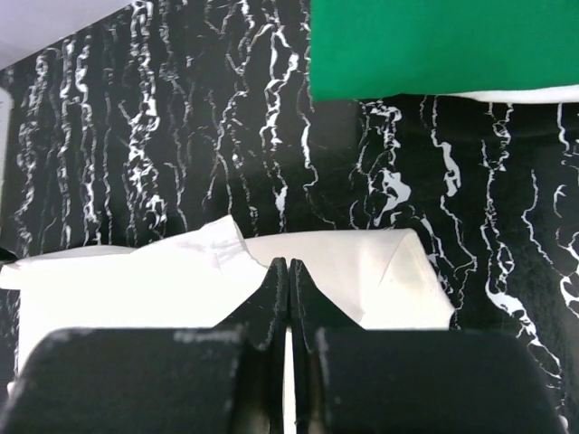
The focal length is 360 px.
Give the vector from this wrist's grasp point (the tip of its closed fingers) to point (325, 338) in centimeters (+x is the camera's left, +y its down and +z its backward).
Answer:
(-0.5, -0.8, 11.4)

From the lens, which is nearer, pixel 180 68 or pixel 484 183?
pixel 484 183

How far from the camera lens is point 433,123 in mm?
343

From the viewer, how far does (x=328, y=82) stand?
284mm

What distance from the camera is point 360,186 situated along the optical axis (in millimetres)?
366

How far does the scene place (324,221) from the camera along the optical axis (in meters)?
0.378

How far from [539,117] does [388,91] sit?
14.6 cm

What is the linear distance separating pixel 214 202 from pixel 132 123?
0.638 ft

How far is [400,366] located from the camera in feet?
0.105

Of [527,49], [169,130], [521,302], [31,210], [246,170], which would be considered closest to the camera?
[527,49]

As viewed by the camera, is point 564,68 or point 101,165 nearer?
point 564,68

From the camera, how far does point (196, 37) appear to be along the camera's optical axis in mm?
477

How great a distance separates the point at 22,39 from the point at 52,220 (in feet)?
1.047

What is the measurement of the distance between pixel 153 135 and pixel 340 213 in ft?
0.966

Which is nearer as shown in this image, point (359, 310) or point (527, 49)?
point (527, 49)

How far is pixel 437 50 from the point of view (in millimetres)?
236

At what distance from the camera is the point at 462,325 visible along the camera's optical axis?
31.6 cm

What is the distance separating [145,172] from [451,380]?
1.696 feet

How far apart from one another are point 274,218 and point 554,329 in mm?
278

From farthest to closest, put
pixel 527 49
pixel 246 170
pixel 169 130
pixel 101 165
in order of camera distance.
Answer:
pixel 101 165 > pixel 169 130 > pixel 246 170 > pixel 527 49

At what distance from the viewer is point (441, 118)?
0.340 m

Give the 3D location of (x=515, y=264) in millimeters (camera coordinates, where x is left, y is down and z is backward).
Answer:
(-193, 38, -304)

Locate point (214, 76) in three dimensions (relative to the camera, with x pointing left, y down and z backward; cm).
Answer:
(10.2, -18.8, -45.8)

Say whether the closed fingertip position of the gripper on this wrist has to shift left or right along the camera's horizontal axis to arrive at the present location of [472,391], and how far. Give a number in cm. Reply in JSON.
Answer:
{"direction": "right", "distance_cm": 1.8}

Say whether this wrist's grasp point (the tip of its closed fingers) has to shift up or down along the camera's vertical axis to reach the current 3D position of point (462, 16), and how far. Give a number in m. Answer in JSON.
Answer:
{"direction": "up", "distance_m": 0.145}

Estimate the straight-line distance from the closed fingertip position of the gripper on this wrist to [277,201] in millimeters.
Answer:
258

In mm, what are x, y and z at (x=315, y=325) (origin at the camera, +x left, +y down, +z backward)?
(-5, 24, -80)
